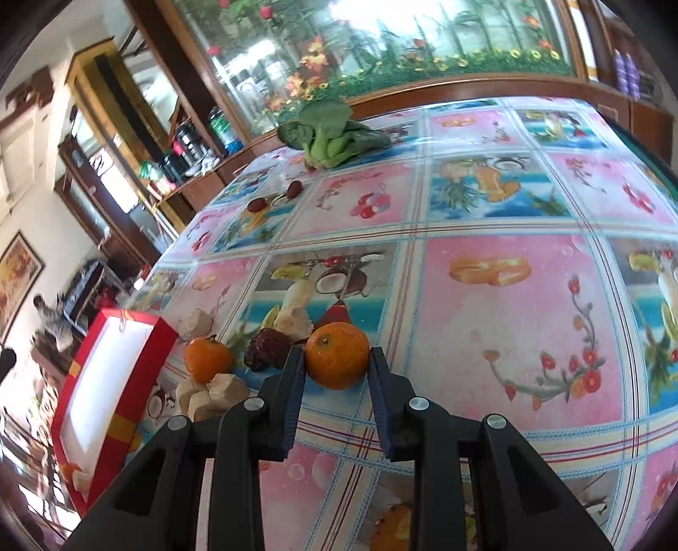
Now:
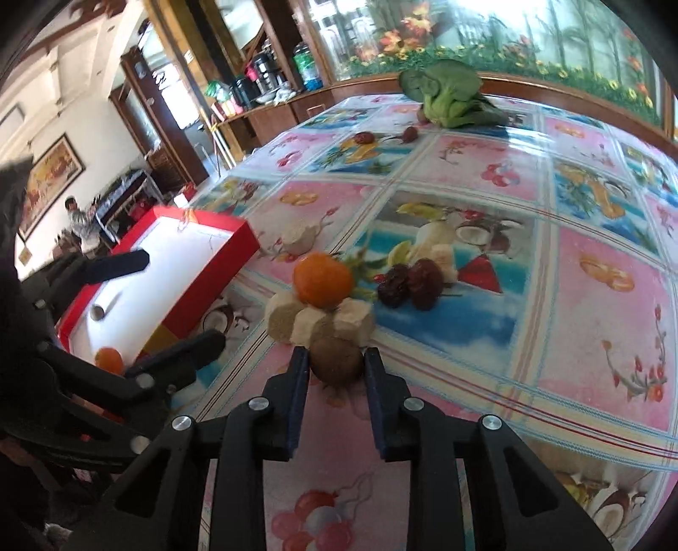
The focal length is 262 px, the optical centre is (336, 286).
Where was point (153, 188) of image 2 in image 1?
[112, 277]
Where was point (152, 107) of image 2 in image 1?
[95, 194]
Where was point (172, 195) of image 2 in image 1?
[132, 280]
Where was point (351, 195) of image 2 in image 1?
[239, 270]
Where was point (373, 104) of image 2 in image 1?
[274, 161]
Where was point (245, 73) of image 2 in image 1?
[171, 148]
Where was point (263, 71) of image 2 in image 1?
[187, 142]
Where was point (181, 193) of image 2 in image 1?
[139, 277]
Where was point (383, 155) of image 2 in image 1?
[270, 220]
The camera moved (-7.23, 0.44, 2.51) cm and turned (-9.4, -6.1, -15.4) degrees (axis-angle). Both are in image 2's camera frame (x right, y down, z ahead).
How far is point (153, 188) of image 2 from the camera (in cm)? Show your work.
Same point in image 1: (112, 277)
Lens distortion: too large to triangulate
Depth: about 279.8 cm
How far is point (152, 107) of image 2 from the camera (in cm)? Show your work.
Same point in image 1: (95, 194)
Lens distortion: too large to triangulate
Depth: about 211.0 cm
